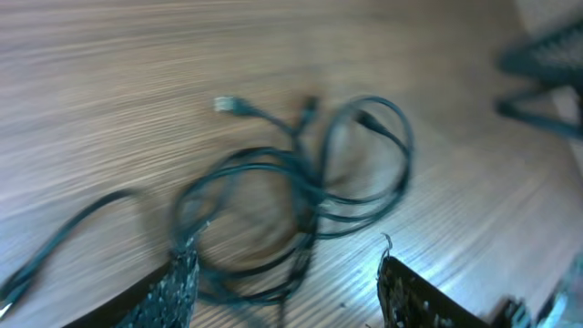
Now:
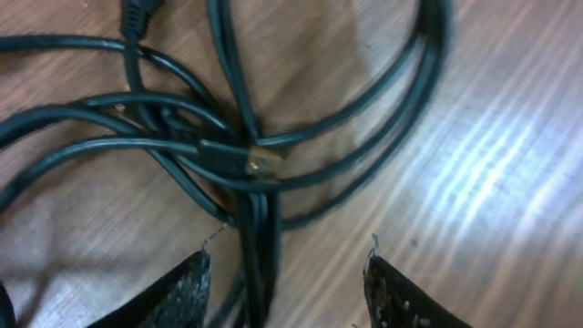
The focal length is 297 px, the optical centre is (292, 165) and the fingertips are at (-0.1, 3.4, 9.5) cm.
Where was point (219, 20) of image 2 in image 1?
[328, 138]
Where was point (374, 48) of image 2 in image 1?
[378, 179]
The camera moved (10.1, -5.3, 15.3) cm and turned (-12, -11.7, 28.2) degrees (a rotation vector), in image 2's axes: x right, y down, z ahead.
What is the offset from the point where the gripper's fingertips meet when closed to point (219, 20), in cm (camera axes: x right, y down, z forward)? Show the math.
In image 1: (328, 138)
Lens distortion: small
With the camera's turn undone = (328, 138) rotated by (12, 11.7, -28.2) degrees = (358, 42)
Parallax in x = 358 - 219 = 139 px
Pixels from centre = 358 - 292 = 66 px
Depth = (focal length * move right - pixels from centre * move ahead) / parallax = (297 * 10.1 - 66 * 15.3) / 139 = (2999.7 - 1009.8) / 139 = 1989.9 / 139 = 14.3 cm
Right of the camera = (x - centre x) * depth / focal length = (219 - 292) * 14.3 / 297 = -3.5 cm
Down from the camera = (y - centre y) * depth / focal length = (20 - 165) * 14.3 / 297 = -7.0 cm
Offset = (right, down, depth) - fingertips = (-3.5, -7.0, 14.3) - (-0.1, 3.4, 9.5) = (-3.4, -10.4, 4.8) cm
If I closed now, would that point be between the fingertips? no
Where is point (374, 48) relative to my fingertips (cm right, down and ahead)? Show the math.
In image 1: (378, 179)
Lens distortion: small
With the camera's turn undone = (378, 179) rotated by (12, 11.7, -28.2) degrees = (430, 54)
Parallax in x = 430 - 374 = 56 px
Pixels from centre = 430 - 292 = 138 px
Depth = (focal length * move right - pixels from centre * move ahead) / parallax = (297 * 10.1 - 138 * 15.3) / 56 = (2999.7 - 2111.4) / 56 = 888.3 / 56 = 15.9 cm
Right of the camera = (x - centre x) * depth / focal length = (374 - 292) * 15.9 / 297 = 4.4 cm
Down from the camera = (y - centre y) * depth / focal length = (48 - 165) * 15.9 / 297 = -6.3 cm
Offset = (right, down, depth) - fingertips = (4.4, -6.3, 15.9) - (-0.1, 3.4, 9.5) = (4.5, -9.7, 6.4) cm
If I closed now, would that point be between the fingertips? no
